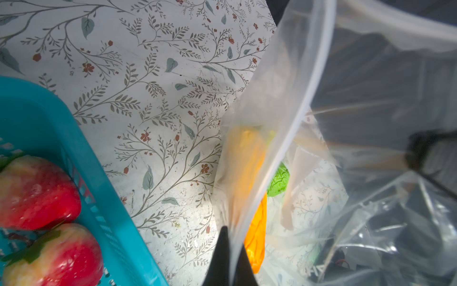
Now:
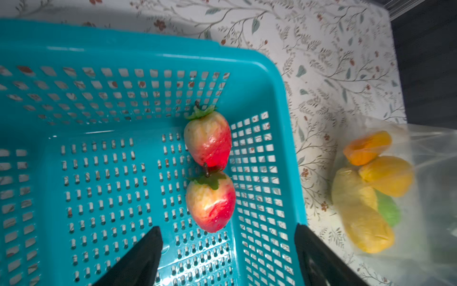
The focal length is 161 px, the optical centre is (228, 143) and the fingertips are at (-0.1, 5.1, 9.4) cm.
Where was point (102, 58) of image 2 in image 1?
out of view
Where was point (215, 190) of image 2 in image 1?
[36, 260]
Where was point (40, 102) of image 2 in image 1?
out of view
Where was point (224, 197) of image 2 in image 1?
[57, 262]
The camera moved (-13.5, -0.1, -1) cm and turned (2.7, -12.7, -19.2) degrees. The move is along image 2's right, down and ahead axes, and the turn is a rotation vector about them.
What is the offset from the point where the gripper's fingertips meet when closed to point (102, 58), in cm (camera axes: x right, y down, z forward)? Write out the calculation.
Match in image 1: out of view, so can't triangulate
Depth by eye ≈ 10.4 cm
Right of the camera ≈ -8.2 cm
Down from the camera ≈ -5.2 cm
Offset = (right, down, depth) − fingertips = (-8.2, -5.2, 10.4) − (-0.1, 5.1, 9.4) = (-8.1, -10.3, 1.0) cm
Between the fingers? no
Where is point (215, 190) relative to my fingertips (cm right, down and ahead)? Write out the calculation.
Match in image 1: (36, 260)
Lens distortion: small
Without the rotation = (36, 260) rotated by (-2.7, 12.7, 19.2) degrees = (81, 193)
Parallax in x = 81 − 215 = -134 px
Pixels from centre = 81 − 228 = -147 px
Depth = (focal length × move right − pixels from centre × move ahead) / parallax = (161 × (-13.5) − (-147) × (-1)) / (-134) = (-2173.5 − 147) / (-134) = -2320.5 / (-134) = 17.3 cm
Right of the camera ≈ -1.4 cm
Down from the camera ≈ 4.7 cm
Offset = (right, down, depth) − fingertips = (-1.4, 4.7, 17.3) − (-0.1, 5.1, 9.4) = (-1.3, -0.4, 7.9) cm
Between the fingers? no
